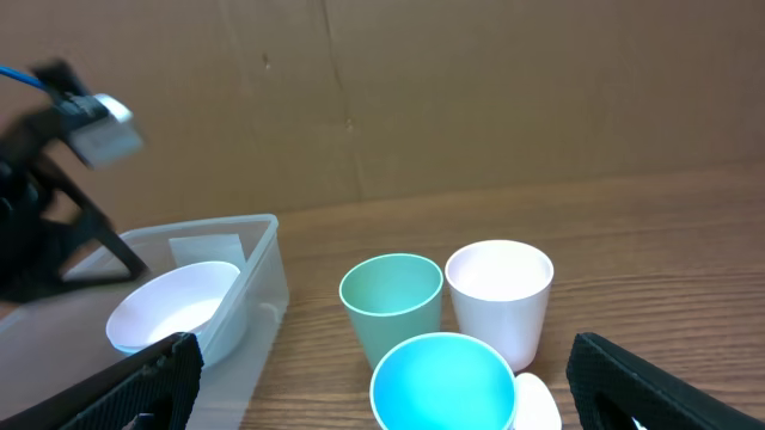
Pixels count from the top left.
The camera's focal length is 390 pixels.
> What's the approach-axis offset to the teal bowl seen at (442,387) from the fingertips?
Roughly 10.3 cm ahead of the tips.
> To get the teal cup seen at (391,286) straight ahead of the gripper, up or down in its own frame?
Move down.
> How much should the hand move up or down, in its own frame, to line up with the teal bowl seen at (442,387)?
Move the gripper 12.9 cm down.
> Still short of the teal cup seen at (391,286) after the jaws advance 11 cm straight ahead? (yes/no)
yes
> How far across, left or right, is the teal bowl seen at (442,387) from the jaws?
Should be 3.9 cm to the right.
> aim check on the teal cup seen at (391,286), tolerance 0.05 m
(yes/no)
no
